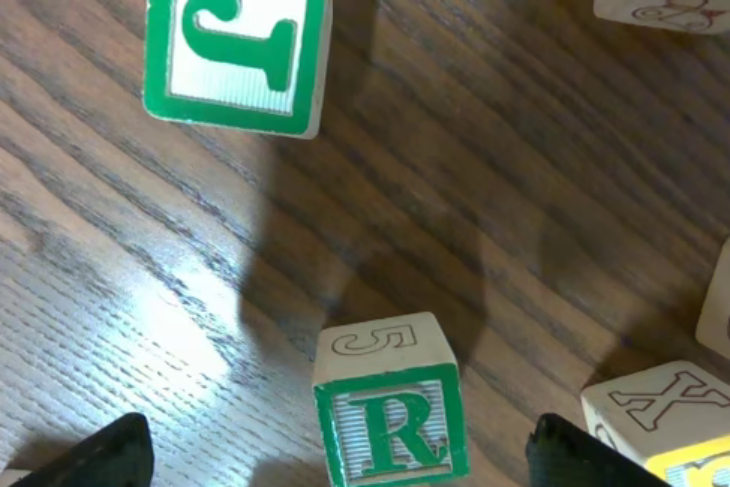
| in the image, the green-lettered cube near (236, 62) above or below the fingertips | above |
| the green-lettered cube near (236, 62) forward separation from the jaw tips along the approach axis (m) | 0.020 |
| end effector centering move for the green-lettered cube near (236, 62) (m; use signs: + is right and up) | [-0.016, +0.068] |
